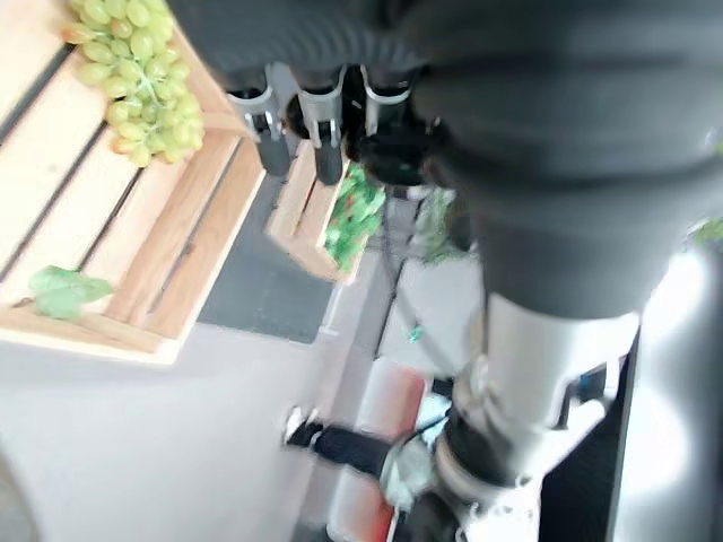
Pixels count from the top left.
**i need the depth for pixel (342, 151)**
14.0 cm from the camera.

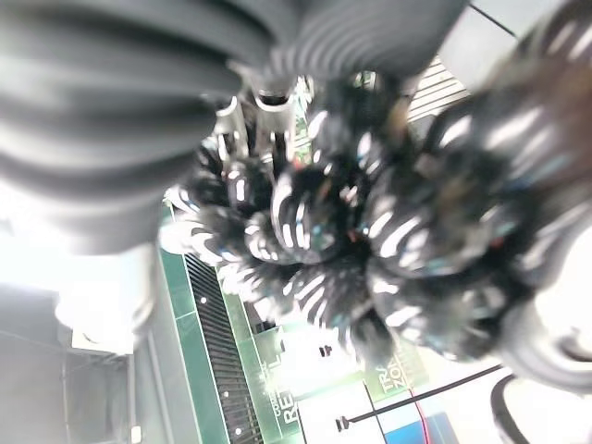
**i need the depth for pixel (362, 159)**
7.1 cm from the camera.

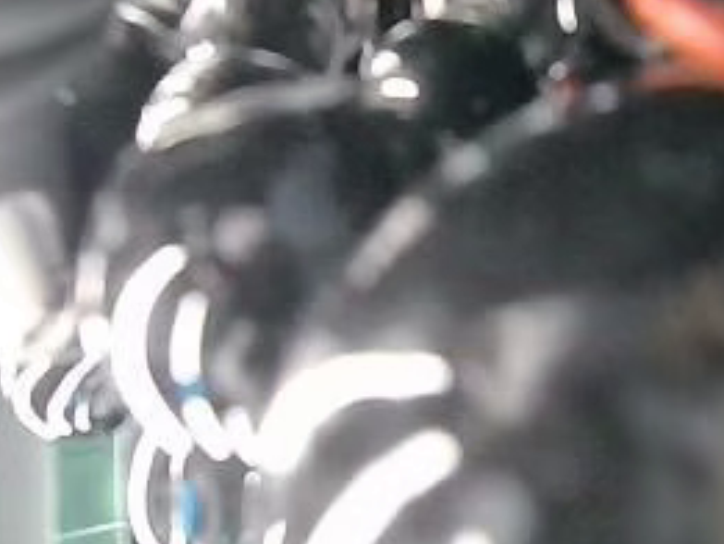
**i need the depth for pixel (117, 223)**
8.6 cm from the camera.

